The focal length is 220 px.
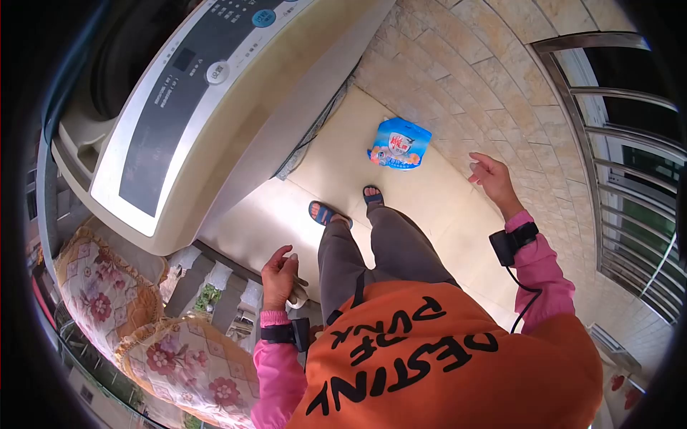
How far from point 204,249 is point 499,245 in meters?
1.42

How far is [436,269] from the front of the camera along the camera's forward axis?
482 millimetres

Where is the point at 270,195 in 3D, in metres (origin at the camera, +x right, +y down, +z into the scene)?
(-0.477, -0.116, 1.110)

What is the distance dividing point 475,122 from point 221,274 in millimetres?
1477

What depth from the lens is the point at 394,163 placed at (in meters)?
1.11

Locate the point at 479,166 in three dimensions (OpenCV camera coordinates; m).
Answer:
(0.243, -0.101, 0.390)

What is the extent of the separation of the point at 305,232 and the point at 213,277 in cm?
66.2

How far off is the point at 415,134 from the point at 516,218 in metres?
0.86

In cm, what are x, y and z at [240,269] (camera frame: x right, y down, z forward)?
(-70.3, 30.9, 113.0)

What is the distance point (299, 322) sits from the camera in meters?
0.38

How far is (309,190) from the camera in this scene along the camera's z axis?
1.12 meters

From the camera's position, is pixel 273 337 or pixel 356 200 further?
pixel 356 200

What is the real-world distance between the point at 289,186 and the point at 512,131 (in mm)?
1035

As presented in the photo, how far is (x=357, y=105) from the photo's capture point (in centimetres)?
99.9

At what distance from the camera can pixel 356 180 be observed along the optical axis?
3.732 feet

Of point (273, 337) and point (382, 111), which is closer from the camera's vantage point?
point (273, 337)

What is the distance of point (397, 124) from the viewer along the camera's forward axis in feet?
3.48

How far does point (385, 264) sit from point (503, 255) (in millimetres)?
312

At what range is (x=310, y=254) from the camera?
1.24 m

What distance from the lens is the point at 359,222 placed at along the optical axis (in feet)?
4.15
